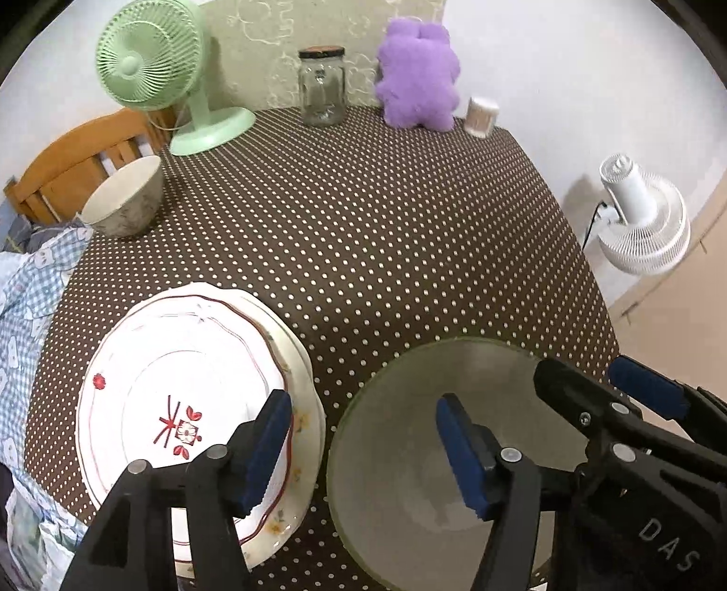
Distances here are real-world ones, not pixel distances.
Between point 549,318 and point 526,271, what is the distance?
0.06 metres

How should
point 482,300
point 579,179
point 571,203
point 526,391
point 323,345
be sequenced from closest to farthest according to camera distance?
point 526,391
point 323,345
point 482,300
point 579,179
point 571,203

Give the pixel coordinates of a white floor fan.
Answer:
[640, 217]

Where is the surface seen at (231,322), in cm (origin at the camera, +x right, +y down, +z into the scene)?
(-8.3, 1.6, 16.7)

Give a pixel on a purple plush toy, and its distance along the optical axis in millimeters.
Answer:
(417, 76), 355 millimeters

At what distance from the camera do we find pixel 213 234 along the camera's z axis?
280mm

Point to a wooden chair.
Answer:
(76,157)

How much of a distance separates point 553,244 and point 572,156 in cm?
45.8

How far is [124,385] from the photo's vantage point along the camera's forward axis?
0.15 meters

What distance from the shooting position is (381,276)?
25.6 centimetres

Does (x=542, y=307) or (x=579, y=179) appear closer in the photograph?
(x=542, y=307)

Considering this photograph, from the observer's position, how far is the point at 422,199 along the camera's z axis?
31.9 cm

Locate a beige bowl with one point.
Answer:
[123, 204]

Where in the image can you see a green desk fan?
(152, 72)

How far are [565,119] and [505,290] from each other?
21.44 inches

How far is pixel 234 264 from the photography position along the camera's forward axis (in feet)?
0.84

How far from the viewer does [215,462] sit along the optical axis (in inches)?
2.50

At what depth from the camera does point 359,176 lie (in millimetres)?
339

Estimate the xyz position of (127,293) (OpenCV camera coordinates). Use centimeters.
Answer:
(-25.5, -0.8, 23.7)

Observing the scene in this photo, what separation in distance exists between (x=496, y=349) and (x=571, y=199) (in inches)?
31.11

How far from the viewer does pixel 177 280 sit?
24.6 centimetres

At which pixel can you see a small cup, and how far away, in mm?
(481, 115), 400 mm

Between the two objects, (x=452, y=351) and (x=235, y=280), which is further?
(x=235, y=280)
